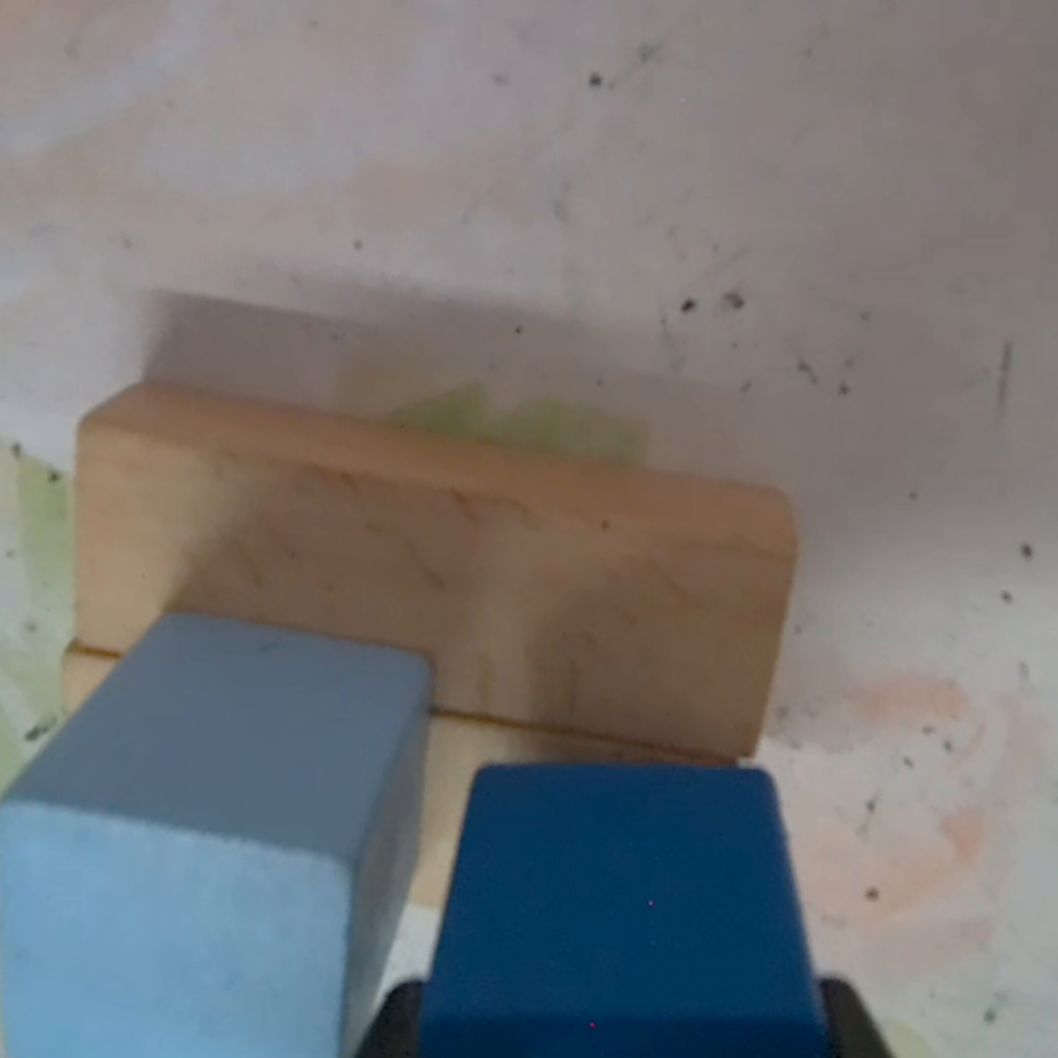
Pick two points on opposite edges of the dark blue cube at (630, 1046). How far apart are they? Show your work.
Actual size ≈ 2.9 cm
Endpoints: (421, 1046), (828, 1046)
Apparent size = 828 - 421 = 407 px
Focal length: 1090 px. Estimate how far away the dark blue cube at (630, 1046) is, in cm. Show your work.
Distance from the camera = focal length * actual size / apparent size = 1090 * 2.9 / 407 = 7.8 cm
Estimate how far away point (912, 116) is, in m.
0.111
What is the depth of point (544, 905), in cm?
8.7
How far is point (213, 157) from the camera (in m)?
0.116
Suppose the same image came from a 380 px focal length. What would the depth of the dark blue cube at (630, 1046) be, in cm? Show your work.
Distance from the camera = focal length * actual size / apparent size = 380 * 2.9 / 407 = 2.7 cm
